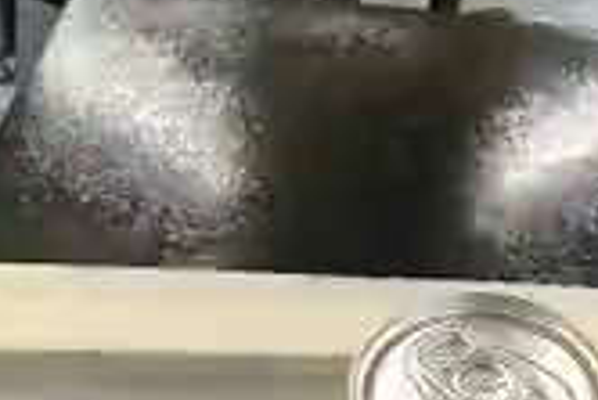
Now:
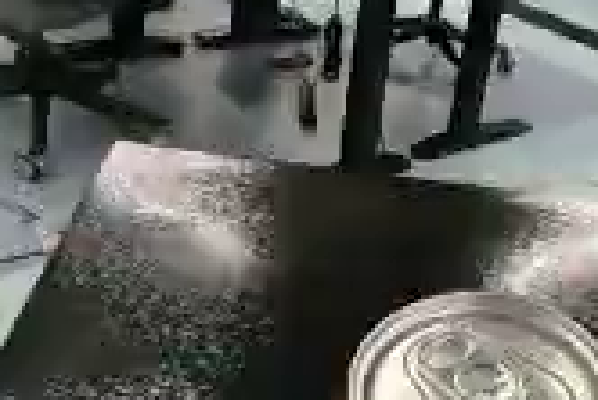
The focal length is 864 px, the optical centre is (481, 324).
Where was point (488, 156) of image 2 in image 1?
hidden
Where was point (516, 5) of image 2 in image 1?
out of view
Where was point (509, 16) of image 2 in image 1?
out of view
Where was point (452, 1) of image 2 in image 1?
out of view
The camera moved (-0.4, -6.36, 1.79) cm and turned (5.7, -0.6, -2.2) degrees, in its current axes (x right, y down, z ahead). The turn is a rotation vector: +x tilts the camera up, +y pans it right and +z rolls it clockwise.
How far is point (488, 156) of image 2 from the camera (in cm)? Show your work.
Match in image 1: hidden, so can't triangulate
Depth ≈ 280.5 cm
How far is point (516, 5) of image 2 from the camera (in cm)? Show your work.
Match in image 1: out of view, so can't triangulate
Depth ≈ 431.4 cm
